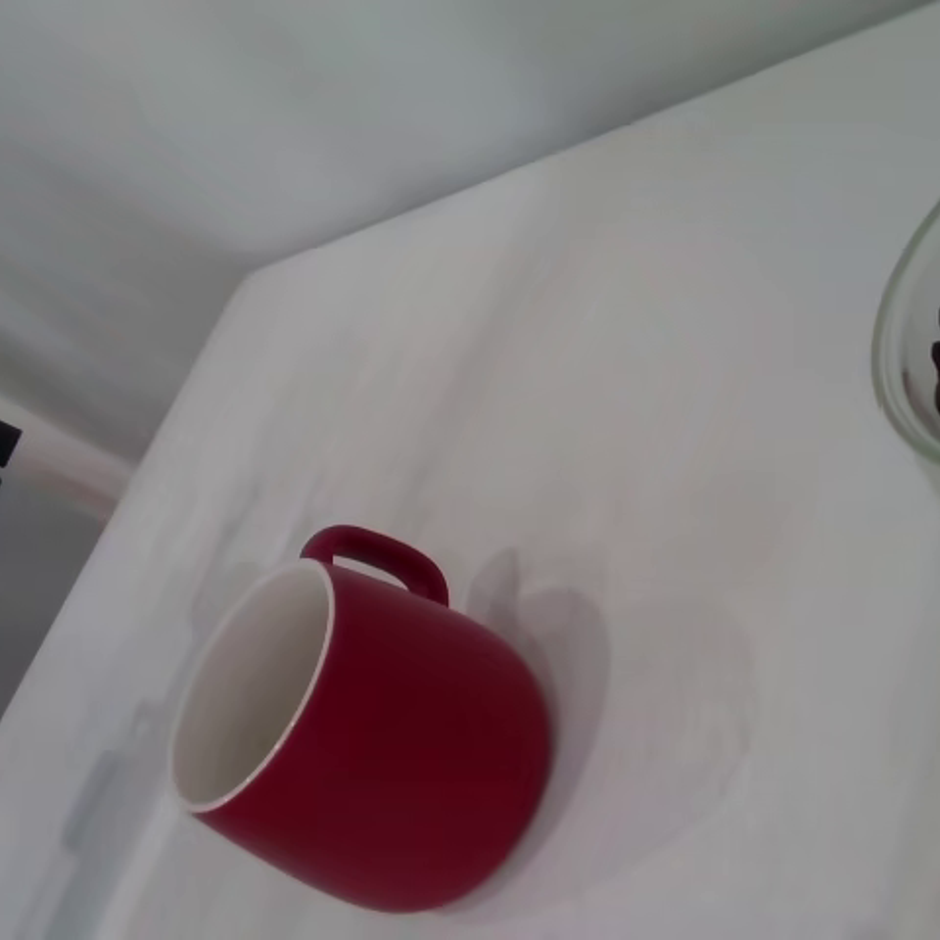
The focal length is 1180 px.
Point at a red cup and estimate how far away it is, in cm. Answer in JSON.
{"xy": [359, 739], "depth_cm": 30.0}
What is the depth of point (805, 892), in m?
0.259
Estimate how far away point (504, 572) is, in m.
0.409
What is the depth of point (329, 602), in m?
0.314
